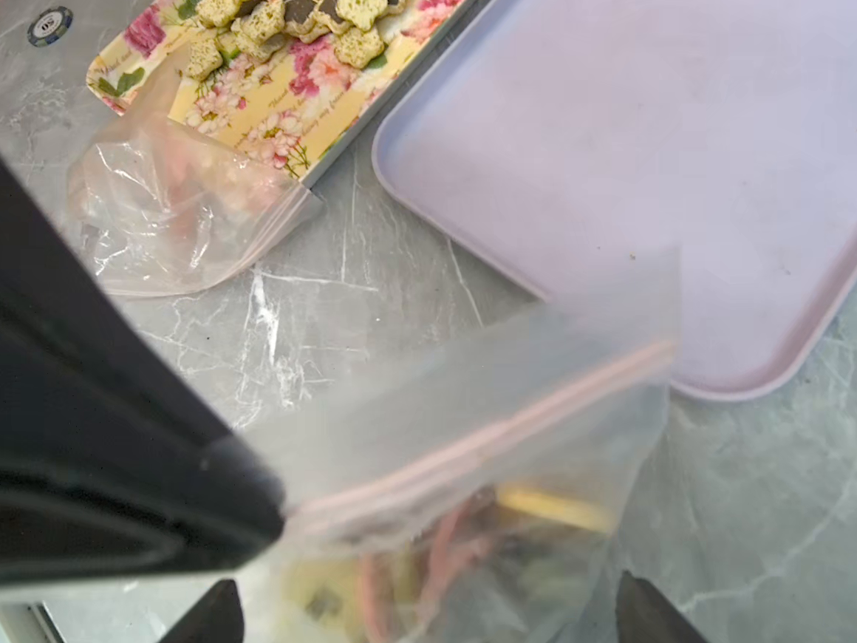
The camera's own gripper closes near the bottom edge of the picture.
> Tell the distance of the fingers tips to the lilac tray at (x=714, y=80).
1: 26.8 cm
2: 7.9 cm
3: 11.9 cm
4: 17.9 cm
1
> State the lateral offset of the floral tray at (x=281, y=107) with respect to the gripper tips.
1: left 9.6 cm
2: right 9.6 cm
1
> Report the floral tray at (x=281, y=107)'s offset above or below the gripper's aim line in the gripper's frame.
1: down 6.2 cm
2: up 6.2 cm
2
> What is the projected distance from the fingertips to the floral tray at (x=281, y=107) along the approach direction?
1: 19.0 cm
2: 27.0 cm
2
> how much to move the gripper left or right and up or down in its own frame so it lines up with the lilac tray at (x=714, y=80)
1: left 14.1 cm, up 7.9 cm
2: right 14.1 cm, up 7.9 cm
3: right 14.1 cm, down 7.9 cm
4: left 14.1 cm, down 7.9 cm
2
